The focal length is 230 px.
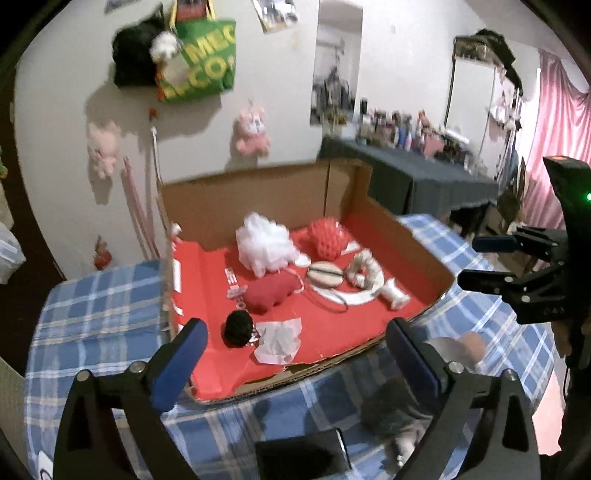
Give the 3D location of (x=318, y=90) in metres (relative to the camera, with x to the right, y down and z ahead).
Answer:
(0.120, -0.904, 0.991)

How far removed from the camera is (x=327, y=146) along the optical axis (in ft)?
3.835

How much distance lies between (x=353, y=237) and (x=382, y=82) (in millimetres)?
1320

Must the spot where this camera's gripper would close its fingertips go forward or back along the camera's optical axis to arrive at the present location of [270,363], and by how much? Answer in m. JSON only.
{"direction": "forward", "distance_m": 0.100}

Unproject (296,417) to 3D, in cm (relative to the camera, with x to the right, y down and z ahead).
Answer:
(0.0, 16.5, 19.0)

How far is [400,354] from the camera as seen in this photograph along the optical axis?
0.294 feet

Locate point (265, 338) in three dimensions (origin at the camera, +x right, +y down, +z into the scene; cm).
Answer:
(-3.6, 9.4, 24.4)

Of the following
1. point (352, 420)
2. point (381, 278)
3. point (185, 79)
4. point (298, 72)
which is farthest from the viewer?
point (298, 72)

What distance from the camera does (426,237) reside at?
0.466 m

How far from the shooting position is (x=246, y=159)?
43.54 inches

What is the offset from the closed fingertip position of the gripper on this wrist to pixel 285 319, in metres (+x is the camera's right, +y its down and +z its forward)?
(-0.014, 0.046, 0.154)

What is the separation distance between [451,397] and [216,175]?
1.142ft

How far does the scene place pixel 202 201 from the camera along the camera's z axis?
319 mm

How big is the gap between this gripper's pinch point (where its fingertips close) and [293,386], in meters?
0.126

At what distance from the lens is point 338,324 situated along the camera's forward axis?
284 mm

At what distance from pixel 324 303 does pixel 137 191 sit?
1136mm

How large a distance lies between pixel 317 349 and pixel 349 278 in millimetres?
129

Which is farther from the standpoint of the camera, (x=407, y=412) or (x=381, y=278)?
(x=381, y=278)

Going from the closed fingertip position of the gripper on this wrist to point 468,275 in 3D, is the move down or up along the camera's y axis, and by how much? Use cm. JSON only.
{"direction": "up", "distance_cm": 1.9}

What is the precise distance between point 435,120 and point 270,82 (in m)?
1.422

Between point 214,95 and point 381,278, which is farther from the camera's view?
point 214,95

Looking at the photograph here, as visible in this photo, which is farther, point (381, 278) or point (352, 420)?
point (381, 278)

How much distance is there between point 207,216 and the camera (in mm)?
339

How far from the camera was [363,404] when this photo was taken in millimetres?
203

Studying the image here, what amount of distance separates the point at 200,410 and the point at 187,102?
1078 millimetres

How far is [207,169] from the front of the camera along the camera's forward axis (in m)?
1.047

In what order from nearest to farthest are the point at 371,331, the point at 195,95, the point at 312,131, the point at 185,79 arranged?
the point at 371,331, the point at 185,79, the point at 195,95, the point at 312,131
